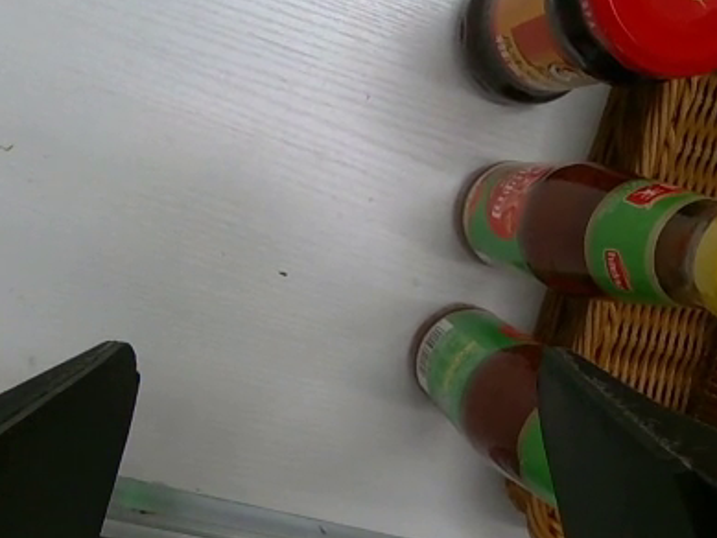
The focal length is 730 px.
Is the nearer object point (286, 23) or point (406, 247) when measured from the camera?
point (286, 23)

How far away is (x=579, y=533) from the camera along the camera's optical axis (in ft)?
0.39

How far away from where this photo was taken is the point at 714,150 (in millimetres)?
379

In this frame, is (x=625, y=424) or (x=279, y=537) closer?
(x=625, y=424)

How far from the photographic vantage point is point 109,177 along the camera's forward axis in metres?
0.33

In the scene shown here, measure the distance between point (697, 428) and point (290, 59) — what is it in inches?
10.94

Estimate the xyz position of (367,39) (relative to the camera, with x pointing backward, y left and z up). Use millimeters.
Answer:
(-342, -4, 108)

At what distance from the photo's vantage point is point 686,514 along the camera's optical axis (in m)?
0.08

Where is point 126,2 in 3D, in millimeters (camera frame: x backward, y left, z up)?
(-321, 103, 118)

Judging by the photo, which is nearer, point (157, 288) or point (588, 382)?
point (588, 382)

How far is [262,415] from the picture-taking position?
14.17 inches

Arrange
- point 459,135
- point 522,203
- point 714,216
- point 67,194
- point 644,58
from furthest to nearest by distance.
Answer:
point 459,135
point 67,194
point 522,203
point 644,58
point 714,216

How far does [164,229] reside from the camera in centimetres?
33.8

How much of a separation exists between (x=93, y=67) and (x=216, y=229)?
9.0 centimetres

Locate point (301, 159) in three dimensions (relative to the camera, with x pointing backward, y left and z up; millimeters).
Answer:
(-344, 27, 52)

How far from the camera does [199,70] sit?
1.085 feet

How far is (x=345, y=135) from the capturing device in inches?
13.65

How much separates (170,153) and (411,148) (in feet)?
0.38

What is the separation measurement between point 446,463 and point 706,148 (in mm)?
215

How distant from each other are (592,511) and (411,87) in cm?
26.8

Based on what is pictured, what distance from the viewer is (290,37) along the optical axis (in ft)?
1.10

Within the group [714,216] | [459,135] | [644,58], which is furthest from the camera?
[459,135]

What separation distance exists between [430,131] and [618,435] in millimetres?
268
